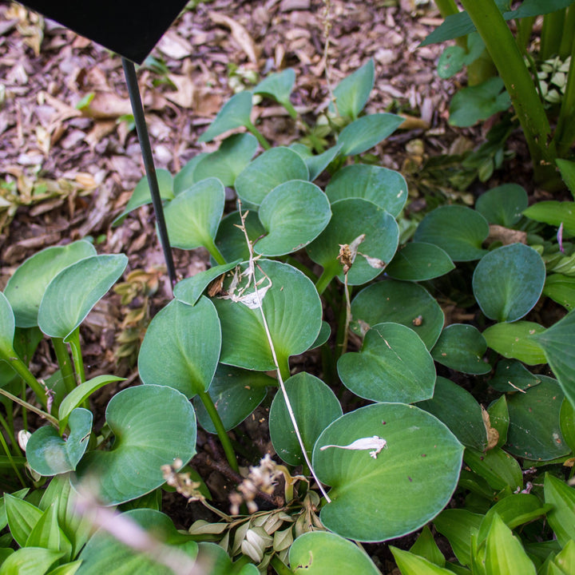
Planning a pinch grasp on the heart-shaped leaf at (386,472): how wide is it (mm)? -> 61 millimetres
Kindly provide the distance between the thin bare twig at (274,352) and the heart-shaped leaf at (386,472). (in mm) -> 82 millimetres
